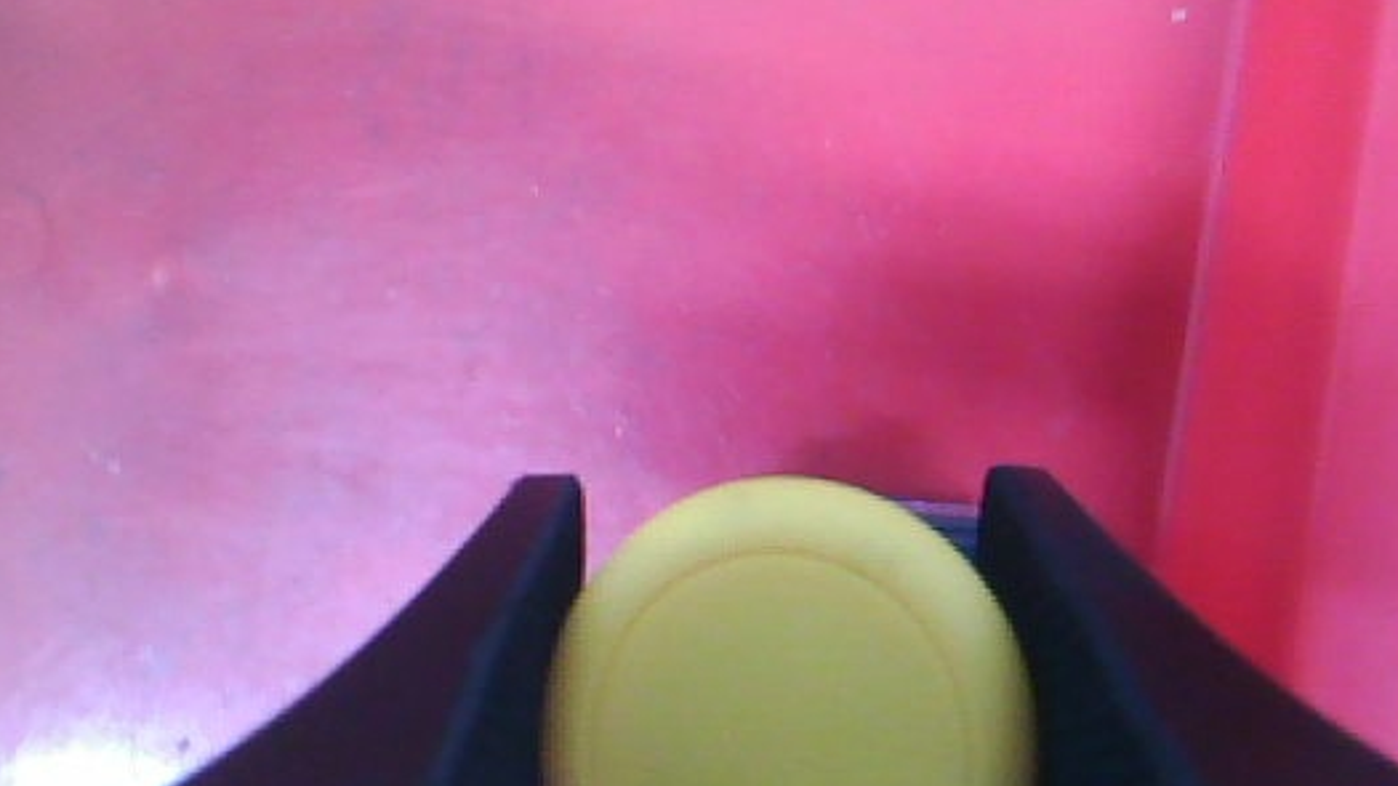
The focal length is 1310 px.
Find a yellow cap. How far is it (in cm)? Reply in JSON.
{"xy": [792, 696], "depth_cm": 10.2}
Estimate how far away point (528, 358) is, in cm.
17.2
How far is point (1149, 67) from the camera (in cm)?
17.7
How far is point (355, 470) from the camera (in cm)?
17.8
